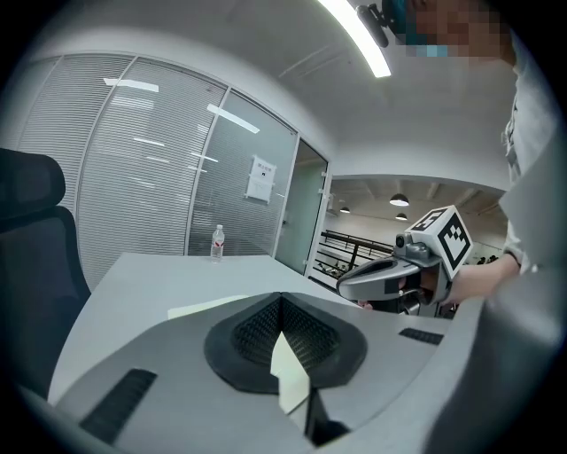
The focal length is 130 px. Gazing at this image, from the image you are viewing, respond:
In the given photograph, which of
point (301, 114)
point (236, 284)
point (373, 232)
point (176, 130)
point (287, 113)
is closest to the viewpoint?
point (236, 284)

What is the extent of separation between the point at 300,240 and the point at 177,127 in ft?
7.143

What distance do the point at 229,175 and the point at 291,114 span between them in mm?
1269

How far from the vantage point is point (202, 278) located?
0.523 meters

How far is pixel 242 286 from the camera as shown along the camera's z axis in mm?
548

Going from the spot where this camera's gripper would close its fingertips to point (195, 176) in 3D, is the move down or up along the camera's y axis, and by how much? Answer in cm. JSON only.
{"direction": "up", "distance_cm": 51.0}

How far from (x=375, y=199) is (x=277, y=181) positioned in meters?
4.361

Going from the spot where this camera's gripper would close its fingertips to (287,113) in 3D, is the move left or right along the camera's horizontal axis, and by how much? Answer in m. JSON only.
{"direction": "right", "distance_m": 0.069}

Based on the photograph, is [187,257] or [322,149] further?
[322,149]

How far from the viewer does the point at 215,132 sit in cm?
102.9

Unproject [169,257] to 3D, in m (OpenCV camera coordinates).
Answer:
(-0.622, 0.165, 0.605)

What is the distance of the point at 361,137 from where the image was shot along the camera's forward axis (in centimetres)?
194.2

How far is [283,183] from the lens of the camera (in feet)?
5.449

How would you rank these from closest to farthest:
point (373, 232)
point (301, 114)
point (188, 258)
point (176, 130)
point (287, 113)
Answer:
point (188, 258) < point (176, 130) < point (287, 113) < point (301, 114) < point (373, 232)

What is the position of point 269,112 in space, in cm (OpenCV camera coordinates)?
(-14.5, -139.5, 130.8)

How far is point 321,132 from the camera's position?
76.79 inches

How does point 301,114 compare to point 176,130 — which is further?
point 301,114

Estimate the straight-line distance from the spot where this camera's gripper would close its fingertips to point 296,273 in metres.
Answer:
0.753

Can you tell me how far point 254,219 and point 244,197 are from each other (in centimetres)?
27.9

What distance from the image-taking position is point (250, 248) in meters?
1.537

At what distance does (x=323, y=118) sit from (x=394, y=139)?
1259 millimetres

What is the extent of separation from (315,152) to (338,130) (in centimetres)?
100.3

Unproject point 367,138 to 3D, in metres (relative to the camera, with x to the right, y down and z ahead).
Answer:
(1.511, -1.582, 1.869)

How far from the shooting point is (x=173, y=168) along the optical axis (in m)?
0.875

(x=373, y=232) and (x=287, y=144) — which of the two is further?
(x=373, y=232)

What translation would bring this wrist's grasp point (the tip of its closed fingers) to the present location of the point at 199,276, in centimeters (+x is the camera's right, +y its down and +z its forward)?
(-38.4, 16.8, 42.7)

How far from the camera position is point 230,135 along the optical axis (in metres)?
1.129
